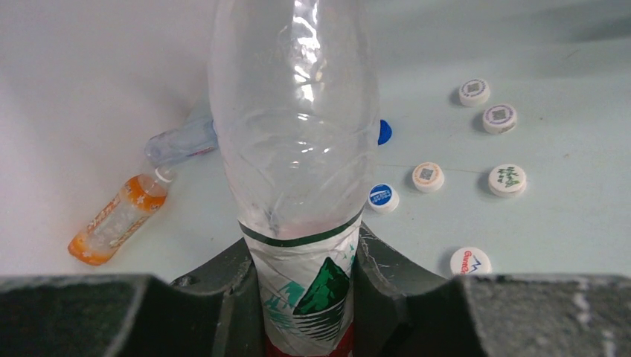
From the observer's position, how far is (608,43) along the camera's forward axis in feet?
1.002

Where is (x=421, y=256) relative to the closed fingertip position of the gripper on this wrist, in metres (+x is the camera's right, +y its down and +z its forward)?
(0.100, 0.054, 0.149)

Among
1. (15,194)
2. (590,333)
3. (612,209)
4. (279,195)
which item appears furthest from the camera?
(15,194)

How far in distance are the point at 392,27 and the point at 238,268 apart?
482 mm

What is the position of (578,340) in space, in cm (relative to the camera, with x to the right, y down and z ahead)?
(2.4, 1.5, 2.9)

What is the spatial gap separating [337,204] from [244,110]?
1.35 inches

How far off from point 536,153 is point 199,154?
0.494 metres

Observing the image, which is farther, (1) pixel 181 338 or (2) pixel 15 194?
(2) pixel 15 194

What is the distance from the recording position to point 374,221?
339 mm

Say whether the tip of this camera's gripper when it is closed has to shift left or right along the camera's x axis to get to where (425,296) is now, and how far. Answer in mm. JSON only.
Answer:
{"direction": "right", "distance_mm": 17}

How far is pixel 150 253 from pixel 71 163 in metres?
0.209

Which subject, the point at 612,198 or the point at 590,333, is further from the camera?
the point at 612,198

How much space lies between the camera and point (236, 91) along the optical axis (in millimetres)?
82

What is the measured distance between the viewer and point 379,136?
38.0 cm

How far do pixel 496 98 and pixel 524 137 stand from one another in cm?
5.8

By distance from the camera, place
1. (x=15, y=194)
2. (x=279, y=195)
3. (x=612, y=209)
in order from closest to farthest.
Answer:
(x=279, y=195)
(x=612, y=209)
(x=15, y=194)

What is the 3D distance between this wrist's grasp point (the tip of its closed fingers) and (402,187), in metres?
0.213

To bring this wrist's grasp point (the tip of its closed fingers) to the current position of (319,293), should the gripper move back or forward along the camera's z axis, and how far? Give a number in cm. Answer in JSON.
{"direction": "back", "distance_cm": 5.9}

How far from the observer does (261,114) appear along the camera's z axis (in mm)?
81

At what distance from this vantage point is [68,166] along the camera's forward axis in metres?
0.528

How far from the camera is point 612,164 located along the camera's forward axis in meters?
0.258

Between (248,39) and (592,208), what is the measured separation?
29.7cm

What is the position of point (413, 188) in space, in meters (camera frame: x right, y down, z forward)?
(0.100, 0.010, 0.335)

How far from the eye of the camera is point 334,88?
3.23 inches

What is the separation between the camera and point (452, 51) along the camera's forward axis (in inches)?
15.57

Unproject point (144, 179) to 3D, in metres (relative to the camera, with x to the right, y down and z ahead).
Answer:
(-0.282, 0.001, 0.519)
